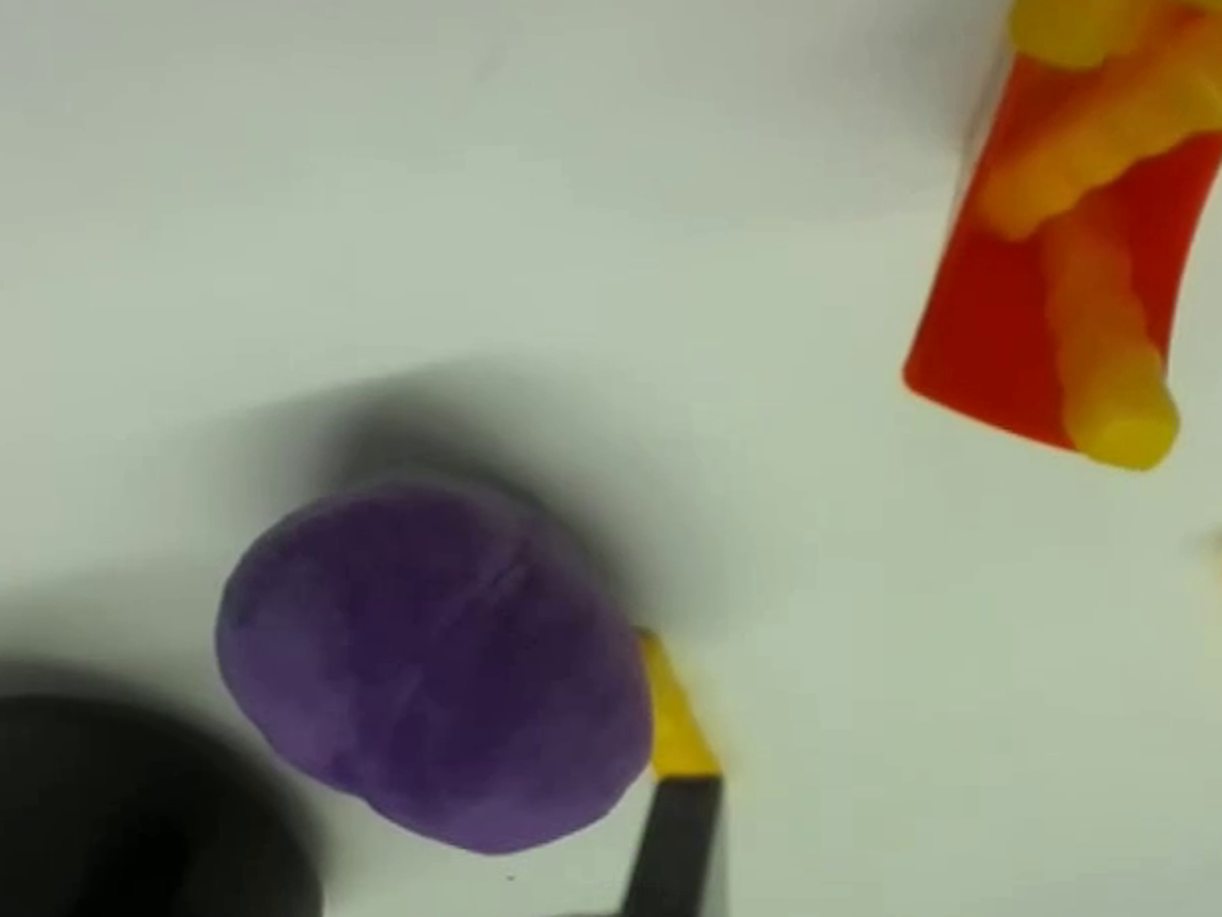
- For my lab report, what is the width of the purple ball? No need to be exact.
- 85 millimetres
- Distance of the purple ball from the lens? No need to be exact.
- 266 millimetres
